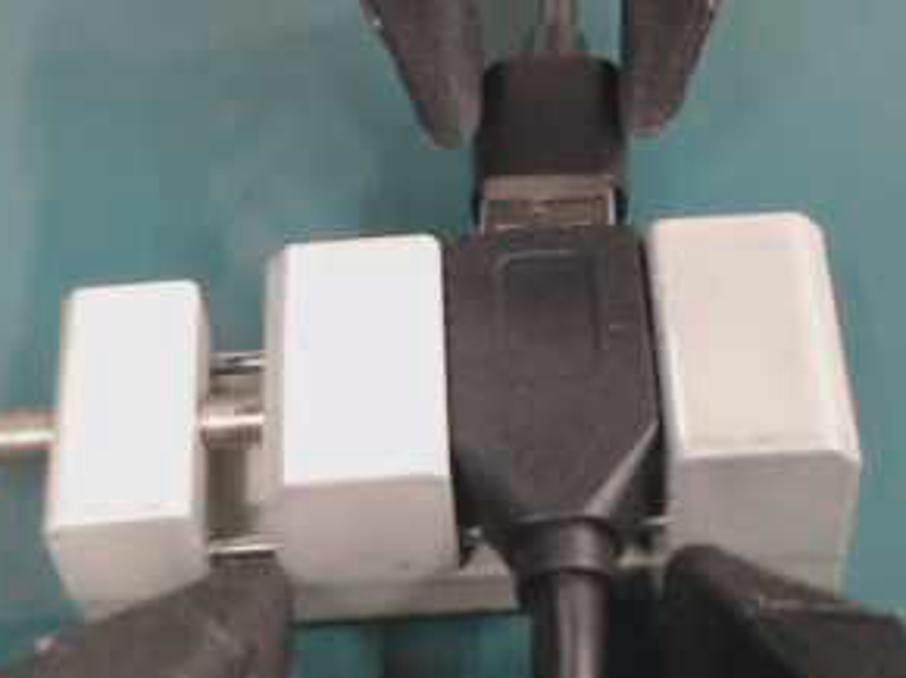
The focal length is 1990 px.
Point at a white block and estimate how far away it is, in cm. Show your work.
Pixel: (754, 360)
Edge pixels: (667, 408), (848, 396)
Size in the image = √((848 - 667)² + (408 - 396)²) = 181 px
Physical size ≈ 1.4 cm
Depth = focal length · physical size / size in the image = 1990 · 1.4 / 181 = 15.4 cm
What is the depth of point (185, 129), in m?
0.191
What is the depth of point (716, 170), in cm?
18.2
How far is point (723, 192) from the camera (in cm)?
18.1
